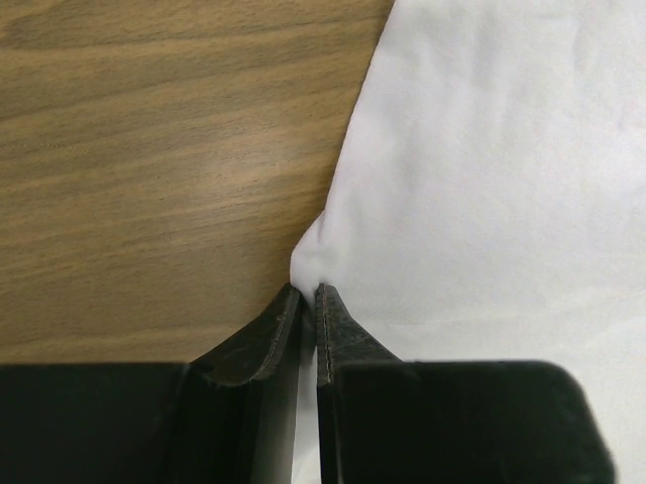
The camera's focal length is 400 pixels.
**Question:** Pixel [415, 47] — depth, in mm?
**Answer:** 127

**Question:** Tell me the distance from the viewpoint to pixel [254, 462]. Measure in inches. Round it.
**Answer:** 3

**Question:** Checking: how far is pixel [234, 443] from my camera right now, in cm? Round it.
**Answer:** 6

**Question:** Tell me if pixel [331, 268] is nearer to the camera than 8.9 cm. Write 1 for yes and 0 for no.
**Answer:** 0

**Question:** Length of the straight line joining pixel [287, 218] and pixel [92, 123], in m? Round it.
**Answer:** 0.07

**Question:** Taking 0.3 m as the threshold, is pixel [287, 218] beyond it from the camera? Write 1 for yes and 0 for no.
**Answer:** 0

